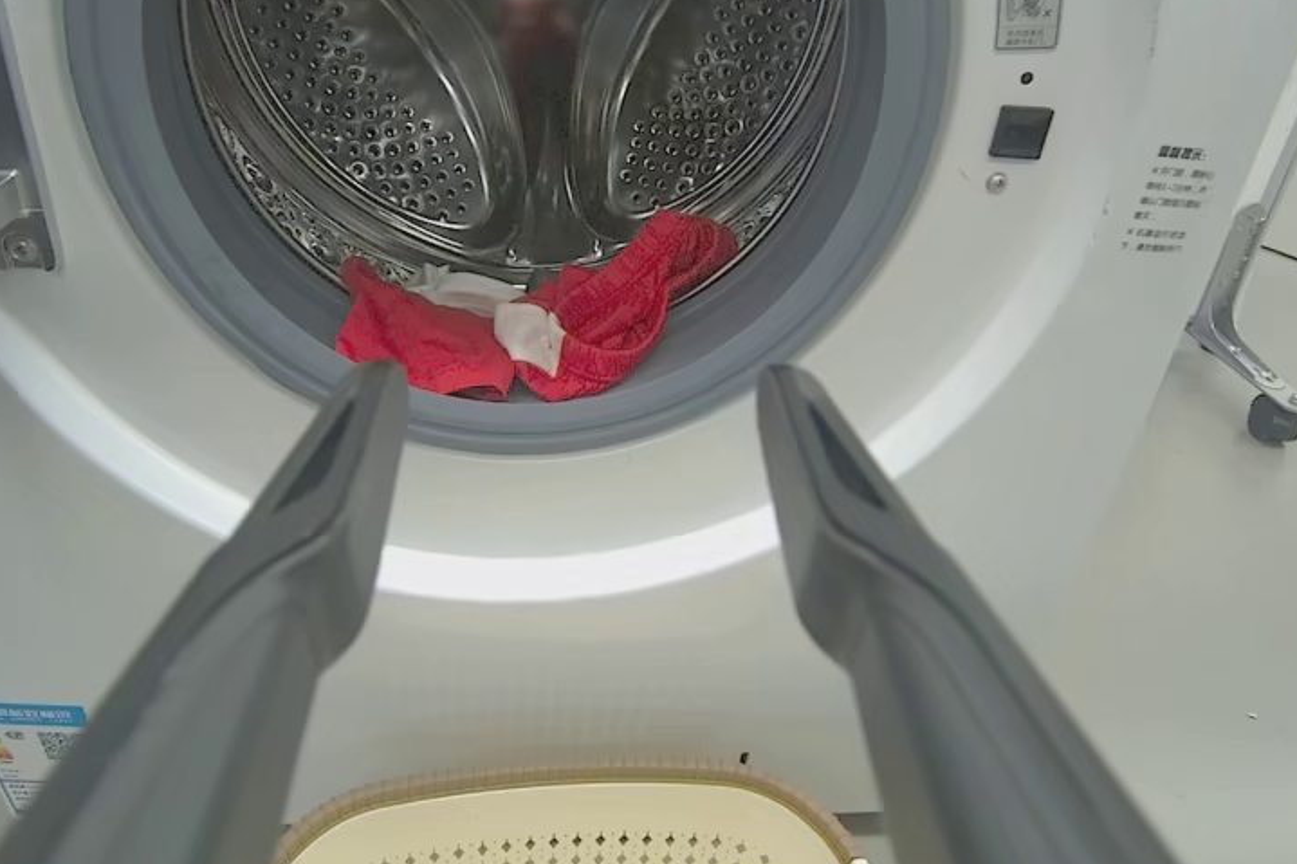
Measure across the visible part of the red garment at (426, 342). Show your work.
True span ≈ 8.2 cm
Edge pixels: (352, 307), (511, 382)
Apparent span = √((511 − 352)² + (382 − 307)²) = 176 px
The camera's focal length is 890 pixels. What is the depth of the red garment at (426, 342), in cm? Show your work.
Distance from the camera = focal length × true span ÷ apparent span = 890 × 8.2 ÷ 176 = 41.5 cm
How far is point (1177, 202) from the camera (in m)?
0.358
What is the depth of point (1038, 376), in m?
0.401
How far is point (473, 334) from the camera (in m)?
0.426
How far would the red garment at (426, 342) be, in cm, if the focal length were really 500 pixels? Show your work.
Distance from the camera = focal length × true span ÷ apparent span = 500 × 8.2 ÷ 176 = 23.3 cm
